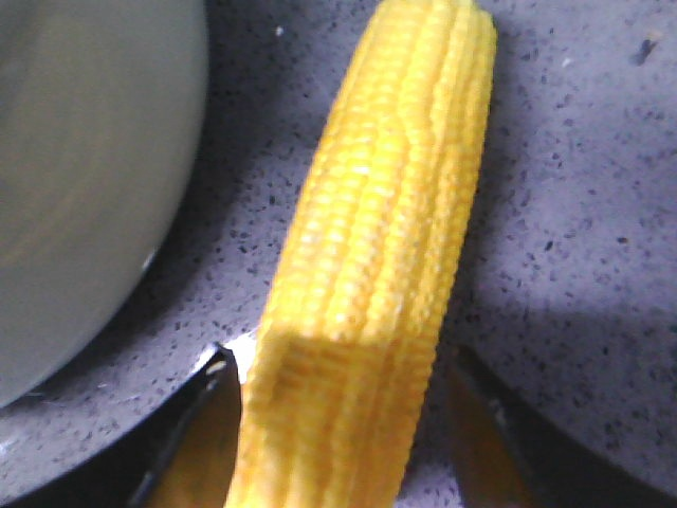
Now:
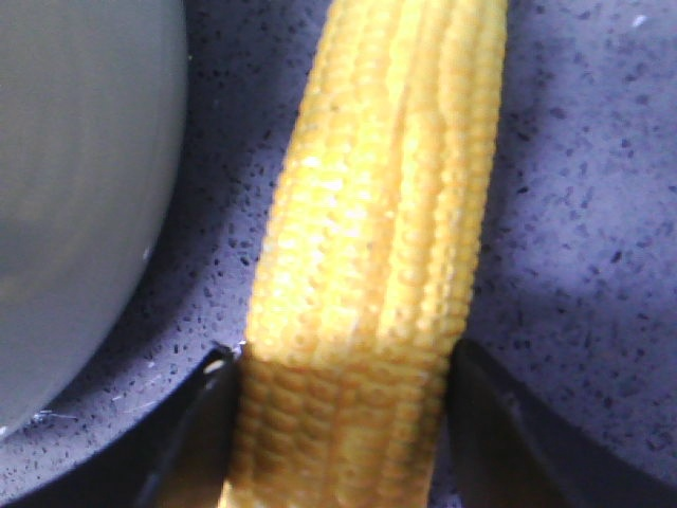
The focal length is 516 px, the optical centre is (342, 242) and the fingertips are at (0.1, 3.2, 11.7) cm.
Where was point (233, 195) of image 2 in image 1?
[236, 193]
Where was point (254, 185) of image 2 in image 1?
[254, 185]
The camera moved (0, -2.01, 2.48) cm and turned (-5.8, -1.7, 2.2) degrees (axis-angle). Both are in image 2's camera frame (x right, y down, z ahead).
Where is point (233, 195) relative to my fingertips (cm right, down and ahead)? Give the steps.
In image 1: (236, 193)
Lens distortion: small
With the camera's turn undone = (236, 193) rotated by (5.8, 1.7, -2.2) degrees = (248, 144)
Shift in y = 144 - 195 = -51 px
Pixels from centre = 144 - 242 = -98 px
Depth = (focal length * move down - pixels from centre * move ahead) / shift = (516 * (-2.01) - (-98) * 2.48) / (-51) = (-1037.16 - (-243.04)) / (-51) = -794.12 / (-51) = 15.6 cm
Right of the camera = (x - centre x) * depth / focal length = (233 - 342) * 15.6 / 516 = -3.3 cm
Down from the camera = (y - centre y) * depth / focal length = (195 - 242) * 15.6 / 516 = -1.4 cm
Offset = (right, down, depth) - fingertips = (-3.3, -1.4, 15.6) - (0.1, 3.2, 11.7) = (-3.4, -4.6, 3.9) cm
Between the fingers? no
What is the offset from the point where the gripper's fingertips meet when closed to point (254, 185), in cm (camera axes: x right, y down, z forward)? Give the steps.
In image 1: (254, 185)
Lens distortion: small
With the camera's turn undone = (254, 185) rotated by (5.8, 1.7, -2.2) degrees = (265, 135)
Shift in y = 135 - 185 = -50 px
Pixels from centre = 135 - 242 = -107 px
Depth = (focal length * move down - pixels from centre * move ahead) / shift = (516 * (-2.01) - (-107) * 2.48) / (-50) = (-1037.16 - (-265.36)) / (-50) = -771.8 / (-50) = 15.4 cm
Right of the camera = (x - centre x) * depth / focal length = (254 - 342) * 15.4 / 516 = -2.6 cm
Down from the camera = (y - centre y) * depth / focal length = (185 - 242) * 15.4 / 516 = -1.7 cm
Offset = (right, down, depth) - fingertips = (-2.6, -1.7, 15.4) - (0.1, 3.2, 11.7) = (-2.7, -4.9, 3.7) cm
Between the fingers? no
